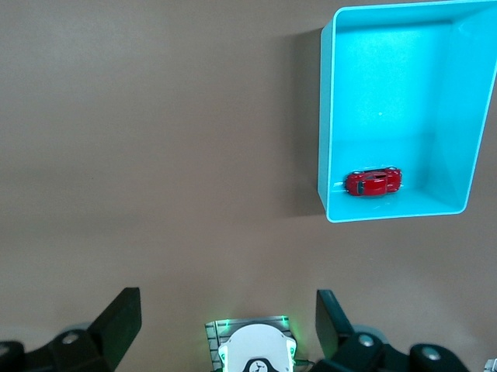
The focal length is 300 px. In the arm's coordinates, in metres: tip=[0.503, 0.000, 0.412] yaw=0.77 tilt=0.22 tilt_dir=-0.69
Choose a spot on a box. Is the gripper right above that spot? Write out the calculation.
Box: at (330, 116)
Spot straight below the gripper: (236, 145)
Gap right in the picture ~ 0.144 m
Gap up in the picture ~ 0.061 m
Picture right, in the arm's axes = (cos(yaw), sin(yaw)) = (cos(0.77), sin(0.77)) = (0.718, 0.696)
Picture up, in the arm's axes = (-sin(yaw), cos(yaw)) = (-0.696, 0.718)
Move = gap right * picture right + gap up * picture up = 0.144 * (0.718, 0.696) + 0.061 * (-0.696, 0.718) = (0.061, 0.144) m
Goal = tip + move = (0.503, 0.000) + (0.061, 0.144) = (0.564, 0.144) m
Distance to move = sqrt(0.061**2 + 0.144**2) = 0.156 m
Lined up (within 0.02 m)? 0.156 >= 0.02, so no
